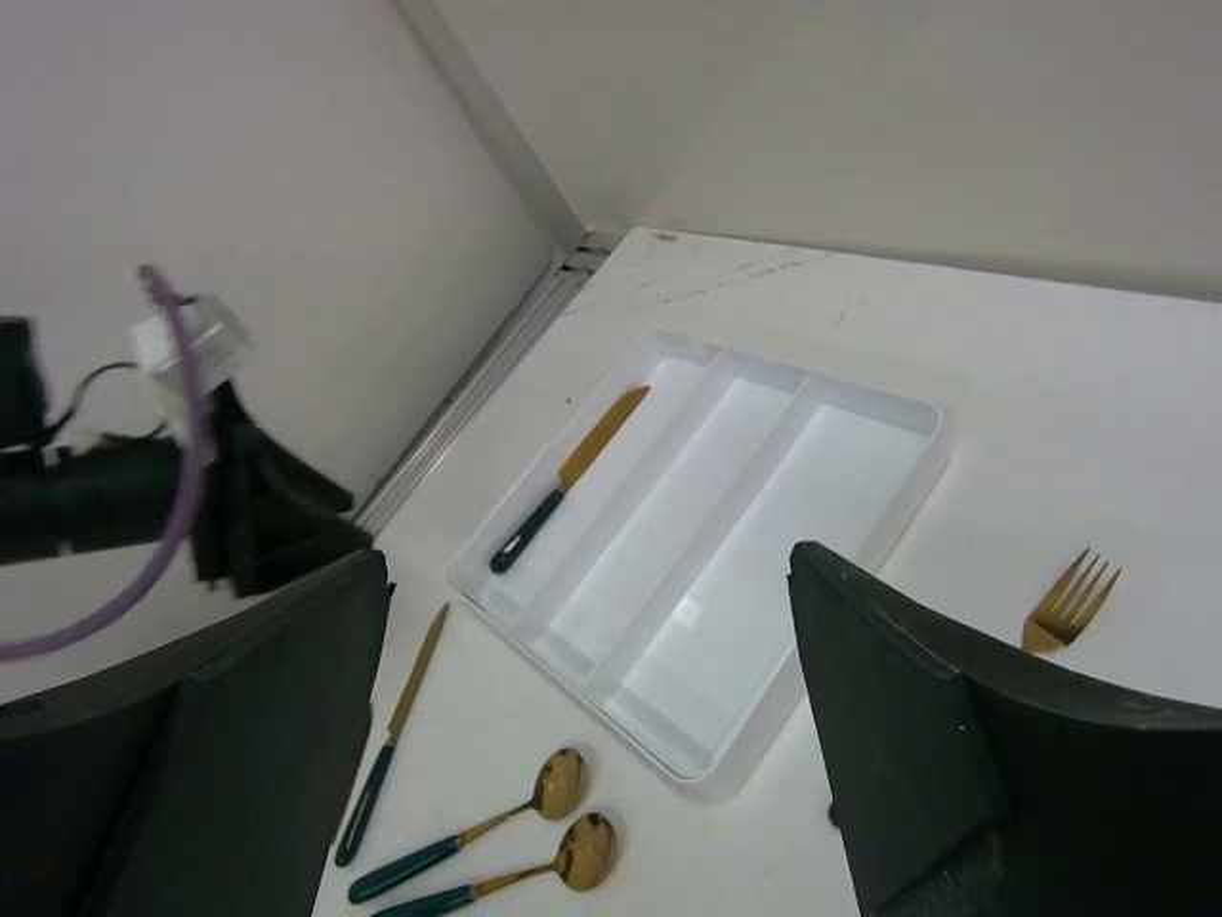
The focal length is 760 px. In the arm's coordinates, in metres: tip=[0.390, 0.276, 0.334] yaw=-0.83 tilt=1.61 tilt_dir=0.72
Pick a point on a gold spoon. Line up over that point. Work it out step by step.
Gold spoon: at (562, 774)
Spot straight below the gripper: (902, 898)
Gap right in the image ≈ -0.178 m
Gap up in the image ≈ 0.084 m
Image right, in the arm's axes = (cos(yaw), sin(yaw)) = (cos(-0.83), sin(-0.83)) = (0.675, -0.738)
Image up, in the arm's axes = (-sin(yaw), cos(yaw)) = (0.738, 0.675)
Move = gap right * image right + gap up * image up = -0.178 * (0.675, -0.738) + 0.084 * (0.738, 0.675) = (-0.058, 0.188) m
New position = tip + move = (0.390, 0.276) + (-0.058, 0.188) = (0.332, 0.464) m
Distance to move = sqrt((-0.058)^2 + 0.188^2) = 0.197 m
Already lined up (within 0.02 m)? 0.197 >= 0.02, so no
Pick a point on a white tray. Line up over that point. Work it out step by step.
White tray: at (646, 597)
Spot straight below the gripper: (902, 898)
Gap right in the image ≈ -0.121 m
Gap up in the image ≈ 0.197 m
Image right, in the arm's axes = (cos(yaw), sin(yaw)) = (cos(-0.83), sin(-0.83)) = (0.675, -0.738)
Image up, in the arm's axes = (-sin(yaw), cos(yaw)) = (0.738, 0.675)
Move = gap right * image right + gap up * image up = -0.121 * (0.675, -0.738) + 0.197 * (0.738, 0.675) = (0.064, 0.222) m
New position = tip + move = (0.390, 0.276) + (0.064, 0.222) = (0.454, 0.498) m
Distance to move = sqrt(0.064^2 + 0.222^2) = 0.231 m
Already lined up (within 0.02 m)? 0.231 >= 0.02, so no
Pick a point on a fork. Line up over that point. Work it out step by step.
Fork: at (1075, 597)
Spot straight below the gripper: (902, 898)
Gap right in the image ≈ 0.123 m
Gap up in the image ≈ 0.124 m
Image right, in the arm's axes = (cos(yaw), sin(yaw)) = (cos(-0.83), sin(-0.83)) = (0.675, -0.738)
Image up, in the arm's axes = (-sin(yaw), cos(yaw)) = (0.738, 0.675)
Move = gap right * image right + gap up * image up = 0.123 * (0.675, -0.738) + 0.124 * (0.738, 0.675) = (0.175, -0.007) m
New position = tip + move = (0.390, 0.276) + (0.175, -0.007) = (0.565, 0.269) m
Distance to move = sqrt(0.175^2 + (-0.007)^2) = 0.175 m
Already lined up (within 0.02 m)? 0.175 >= 0.02, so no
